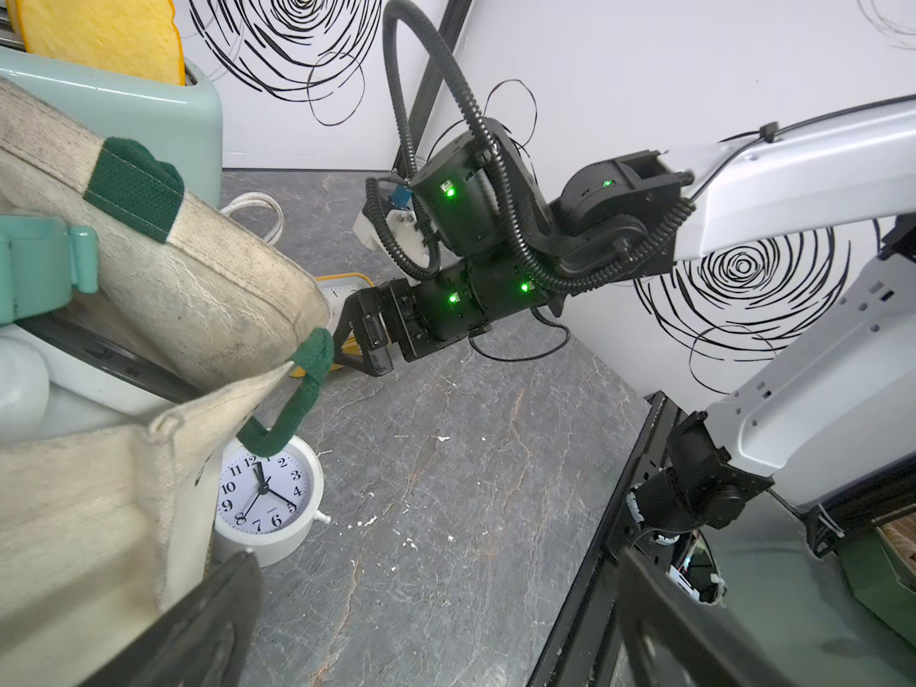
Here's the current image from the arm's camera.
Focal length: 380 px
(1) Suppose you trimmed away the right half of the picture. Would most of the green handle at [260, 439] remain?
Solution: Yes
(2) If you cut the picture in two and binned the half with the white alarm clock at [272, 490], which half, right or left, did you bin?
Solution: Left
